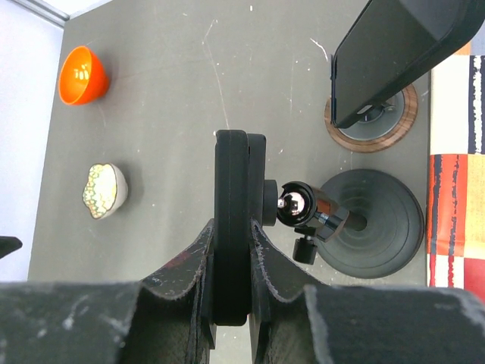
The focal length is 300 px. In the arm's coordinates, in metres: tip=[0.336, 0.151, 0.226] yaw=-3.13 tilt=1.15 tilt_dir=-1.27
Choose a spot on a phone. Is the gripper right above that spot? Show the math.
Phone: pixel (229, 174)
Spot straight below the gripper: (337, 234)
Error right in the image ~ 0.020 m (as if seen from straight overhead; perspective puts the point's pixel left of the landing spot)
Error up in the image ~ 0.016 m
Image right, in the arm's axes = (cos(yaw), sin(yaw)) = (cos(-3.13), sin(-3.13)) = (-1.000, -0.012)
Image up, in the arm's axes = (-sin(yaw), cos(yaw)) = (0.012, -1.000)
Move = error right * image right + error up * image up = 0.020 * (-1.000, -0.012) + 0.016 * (0.012, -1.000) = (-0.020, -0.016) m
Goal = tip + move = (0.336, 0.151) + (-0.020, -0.016) = (0.316, 0.135) m
Distance to move = sqrt((-0.020)**2 + (-0.016)**2) = 0.026 m
Lined up (within 0.02 m)? 0.026 >= 0.02, so no
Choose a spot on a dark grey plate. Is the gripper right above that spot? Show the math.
Dark grey plate: pixel (371, 243)
Spot straight below the gripper: (337, 234)
Error right in the image ~ 0.033 m
Error up in the image ~ -0.009 m
Image right, in the arm's axes = (cos(yaw), sin(yaw)) = (cos(-3.13), sin(-3.13)) = (-1.000, -0.012)
Image up, in the arm's axes = (-sin(yaw), cos(yaw)) = (0.012, -1.000)
Move = error right * image right + error up * image up = 0.033 * (-1.000, -0.012) + (-0.009) * (0.012, -1.000) = (-0.033, 0.009) m
Goal = tip + move = (0.336, 0.151) + (-0.033, 0.009) = (0.303, 0.160) m
Distance to move = sqrt((-0.033)**2 + 0.009**2) = 0.034 m
Lined up (within 0.02 m)? 0.034 >= 0.02, so no
